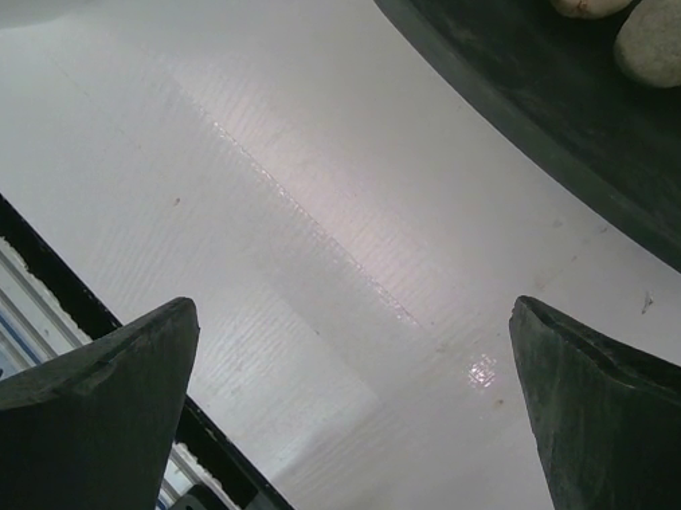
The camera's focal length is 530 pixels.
What depth would a depth sensor at the camera report for the surface at (7, 219)? -> 36.8 cm.
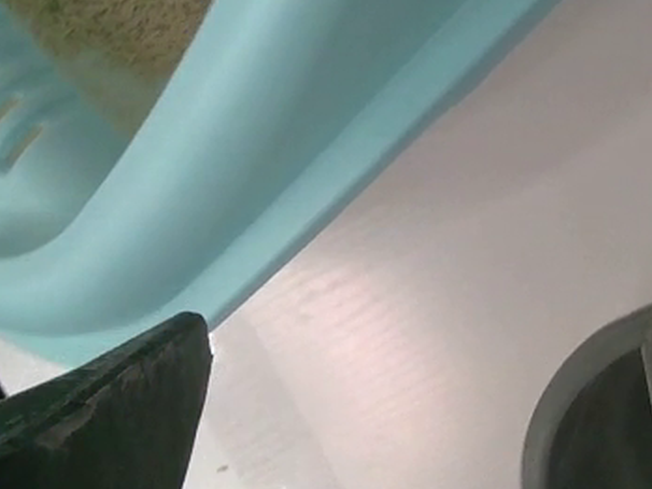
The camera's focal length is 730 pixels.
What depth would a depth sensor at the camera report for the surface at (374, 363)? -> 30.3 cm.
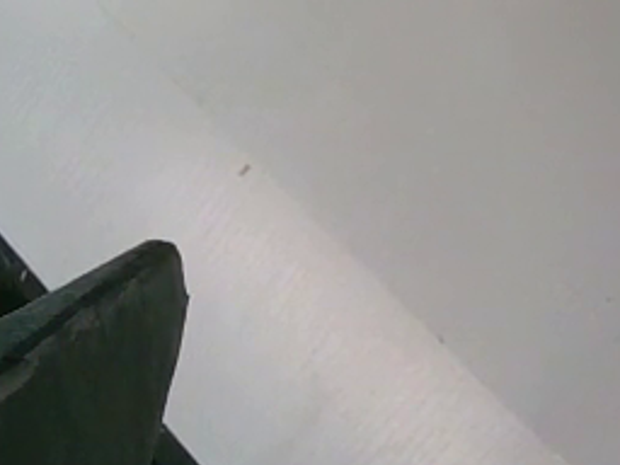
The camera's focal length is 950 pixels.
What depth would a depth sensor at the camera report for the surface at (429, 52)? -> 34.8 cm.
